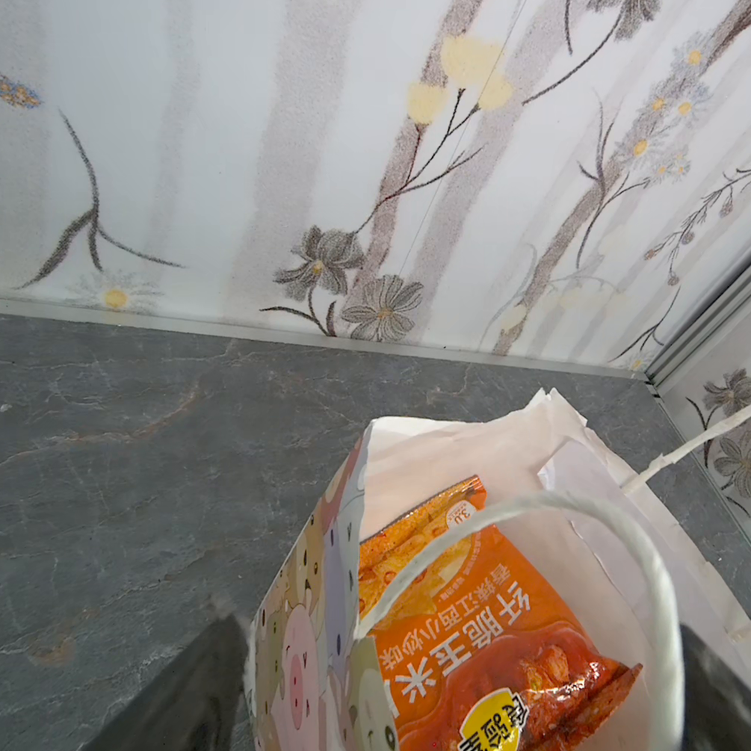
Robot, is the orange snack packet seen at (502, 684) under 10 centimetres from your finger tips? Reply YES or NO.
NO
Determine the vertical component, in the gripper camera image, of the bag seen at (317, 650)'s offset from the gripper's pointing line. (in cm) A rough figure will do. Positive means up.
-9
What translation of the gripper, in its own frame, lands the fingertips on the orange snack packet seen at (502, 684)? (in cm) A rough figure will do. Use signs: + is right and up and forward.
(2, -13, 7)
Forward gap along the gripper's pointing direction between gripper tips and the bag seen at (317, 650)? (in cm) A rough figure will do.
6
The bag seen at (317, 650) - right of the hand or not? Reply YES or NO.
NO
